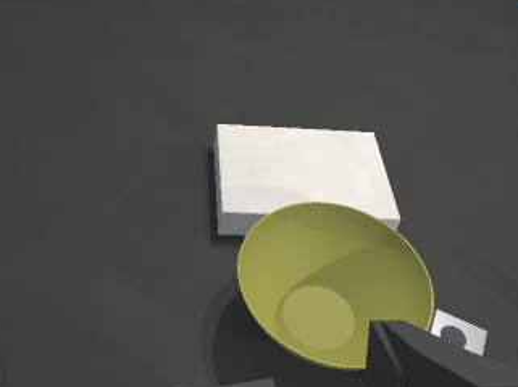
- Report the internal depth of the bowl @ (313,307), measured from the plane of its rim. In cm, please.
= 5.8
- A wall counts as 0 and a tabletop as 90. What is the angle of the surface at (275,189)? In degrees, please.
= 90
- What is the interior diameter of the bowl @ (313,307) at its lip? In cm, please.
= 14.8
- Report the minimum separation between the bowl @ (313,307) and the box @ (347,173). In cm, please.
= 2.1
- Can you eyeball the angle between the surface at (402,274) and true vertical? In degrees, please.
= 33
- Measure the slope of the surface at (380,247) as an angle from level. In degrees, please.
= 58
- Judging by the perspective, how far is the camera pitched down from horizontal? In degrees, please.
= 46
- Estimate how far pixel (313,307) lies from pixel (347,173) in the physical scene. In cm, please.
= 14.2
